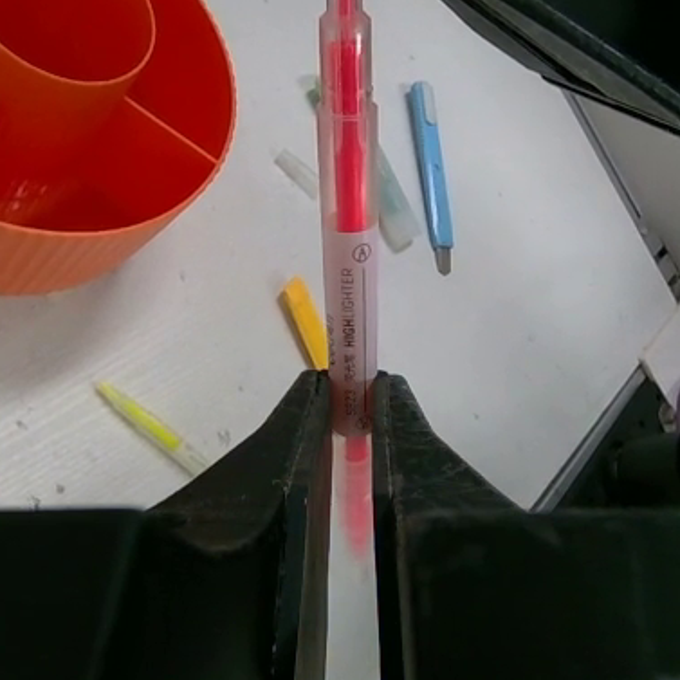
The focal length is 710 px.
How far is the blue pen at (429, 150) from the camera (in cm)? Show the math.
Real span ≈ 14.1 cm
Edges: (419, 82), (447, 272)
Span in pixels = sqrt((447 - 419)^2 + (272 - 82)^2) = 192 px
Distance = focal length * real span / span in pixels = 710 * 14.1 / 192 = 52.1 cm
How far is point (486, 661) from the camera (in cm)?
3.0
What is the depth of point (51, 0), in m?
0.25
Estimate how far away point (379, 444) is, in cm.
10.1
